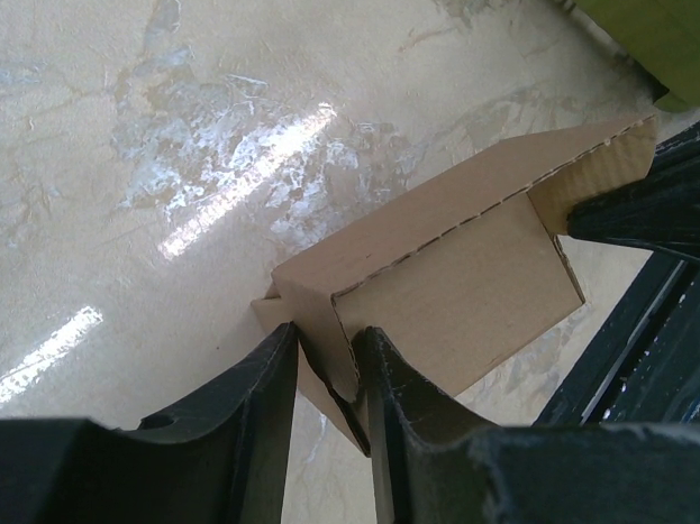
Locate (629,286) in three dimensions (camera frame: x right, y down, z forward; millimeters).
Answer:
(208, 18, 320)

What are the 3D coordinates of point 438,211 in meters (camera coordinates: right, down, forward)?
(0.028, -0.016, 0.138)

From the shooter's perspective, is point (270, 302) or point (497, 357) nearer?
point (497, 357)

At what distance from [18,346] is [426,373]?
18.6cm

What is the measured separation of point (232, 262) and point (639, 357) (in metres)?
0.297

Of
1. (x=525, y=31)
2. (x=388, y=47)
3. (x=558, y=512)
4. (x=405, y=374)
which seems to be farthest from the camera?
(x=525, y=31)

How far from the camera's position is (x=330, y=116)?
0.255 meters

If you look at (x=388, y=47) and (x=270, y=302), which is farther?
(x=388, y=47)

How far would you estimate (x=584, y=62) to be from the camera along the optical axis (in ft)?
1.045

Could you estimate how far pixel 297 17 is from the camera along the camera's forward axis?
0.829 ft

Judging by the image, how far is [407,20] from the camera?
27.5 centimetres

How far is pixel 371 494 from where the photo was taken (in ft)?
0.817

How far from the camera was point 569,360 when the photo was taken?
0.979 ft

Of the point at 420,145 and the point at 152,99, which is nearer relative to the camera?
the point at 152,99

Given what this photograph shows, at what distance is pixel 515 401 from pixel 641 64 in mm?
255

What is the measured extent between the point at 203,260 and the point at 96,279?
2.01 inches

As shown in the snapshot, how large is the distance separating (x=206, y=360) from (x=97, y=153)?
0.117 meters

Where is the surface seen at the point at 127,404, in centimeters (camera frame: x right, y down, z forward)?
(-10.9, 7.0, 21.4)

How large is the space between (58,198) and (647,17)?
0.355 m

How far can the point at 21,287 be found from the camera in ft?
0.668

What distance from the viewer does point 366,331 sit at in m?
0.139

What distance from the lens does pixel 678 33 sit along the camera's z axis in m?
0.269

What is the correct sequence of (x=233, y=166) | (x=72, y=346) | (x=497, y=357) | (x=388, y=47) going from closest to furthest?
1. (x=497, y=357)
2. (x=72, y=346)
3. (x=233, y=166)
4. (x=388, y=47)
